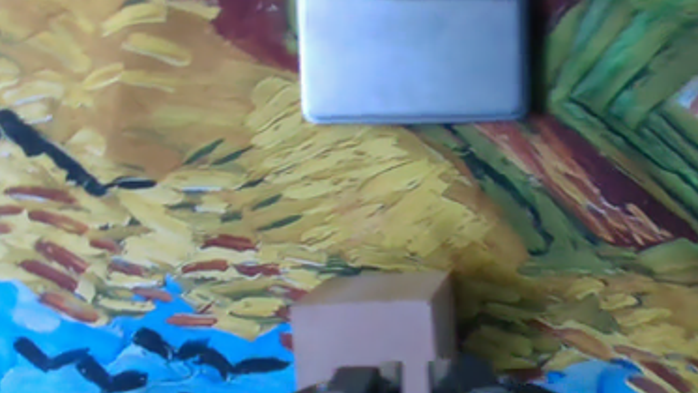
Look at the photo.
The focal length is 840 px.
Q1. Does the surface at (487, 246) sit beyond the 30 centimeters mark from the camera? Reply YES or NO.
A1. YES

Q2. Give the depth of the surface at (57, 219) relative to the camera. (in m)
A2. 0.428

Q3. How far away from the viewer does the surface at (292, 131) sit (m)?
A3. 0.393

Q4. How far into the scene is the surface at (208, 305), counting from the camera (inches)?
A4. 16.3

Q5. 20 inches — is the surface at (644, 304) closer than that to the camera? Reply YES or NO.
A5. YES

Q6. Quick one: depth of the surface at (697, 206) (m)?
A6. 0.351

